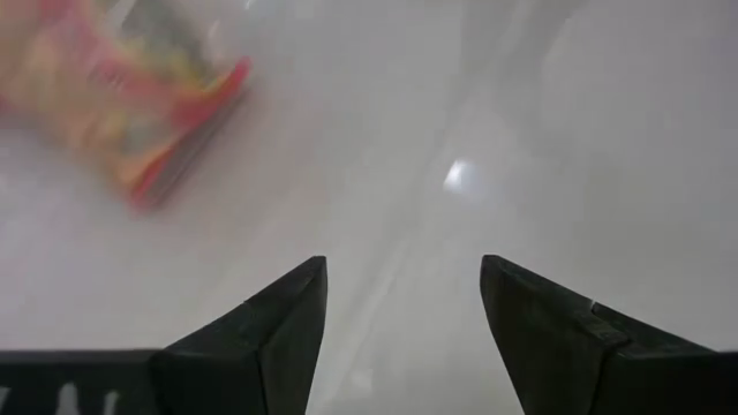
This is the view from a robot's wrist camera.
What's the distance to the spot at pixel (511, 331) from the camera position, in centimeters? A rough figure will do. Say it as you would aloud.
nine centimetres
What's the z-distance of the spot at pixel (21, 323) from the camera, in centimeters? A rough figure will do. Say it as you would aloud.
twenty-one centimetres
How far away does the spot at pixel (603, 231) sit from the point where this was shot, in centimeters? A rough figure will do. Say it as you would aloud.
twenty centimetres
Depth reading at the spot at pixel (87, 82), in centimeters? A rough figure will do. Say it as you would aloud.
nineteen centimetres
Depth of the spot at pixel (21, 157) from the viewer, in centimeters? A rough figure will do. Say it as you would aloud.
twenty-seven centimetres
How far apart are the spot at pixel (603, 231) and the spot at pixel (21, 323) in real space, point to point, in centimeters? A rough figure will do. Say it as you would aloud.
thirty-three centimetres
